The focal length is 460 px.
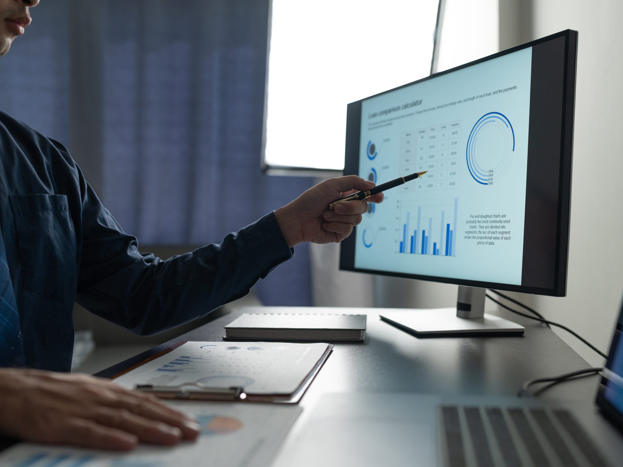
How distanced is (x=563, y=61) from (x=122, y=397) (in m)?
0.69

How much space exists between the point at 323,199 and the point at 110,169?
135cm

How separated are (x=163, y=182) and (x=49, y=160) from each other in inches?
42.2

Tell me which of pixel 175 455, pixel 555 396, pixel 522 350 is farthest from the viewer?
pixel 522 350

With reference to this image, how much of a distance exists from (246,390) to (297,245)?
1484 mm

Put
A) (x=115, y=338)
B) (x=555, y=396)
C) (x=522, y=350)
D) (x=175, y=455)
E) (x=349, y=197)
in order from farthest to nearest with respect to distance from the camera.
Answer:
(x=115, y=338) > (x=349, y=197) > (x=522, y=350) > (x=555, y=396) > (x=175, y=455)

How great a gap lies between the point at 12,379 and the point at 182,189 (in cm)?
156

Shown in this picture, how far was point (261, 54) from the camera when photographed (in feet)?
6.09

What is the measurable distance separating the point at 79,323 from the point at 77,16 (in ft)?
3.90

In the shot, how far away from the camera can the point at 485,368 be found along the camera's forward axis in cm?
56

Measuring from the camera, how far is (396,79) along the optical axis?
1830mm

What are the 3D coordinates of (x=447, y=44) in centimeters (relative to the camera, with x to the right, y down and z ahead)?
(49, -68, 168)

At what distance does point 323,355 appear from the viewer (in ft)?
1.99

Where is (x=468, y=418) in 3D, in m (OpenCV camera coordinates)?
(0.13, 0.16, 0.40)

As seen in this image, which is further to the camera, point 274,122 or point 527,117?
point 274,122

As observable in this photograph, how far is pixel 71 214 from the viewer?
80cm

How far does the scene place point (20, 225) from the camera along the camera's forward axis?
2.23ft

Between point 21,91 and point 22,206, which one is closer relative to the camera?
point 22,206

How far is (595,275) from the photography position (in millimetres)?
905

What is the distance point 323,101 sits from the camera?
1861 millimetres

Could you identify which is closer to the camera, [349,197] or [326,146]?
[349,197]

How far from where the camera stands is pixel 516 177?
27.8 inches

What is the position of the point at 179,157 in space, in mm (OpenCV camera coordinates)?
(-536, -310, 1868)
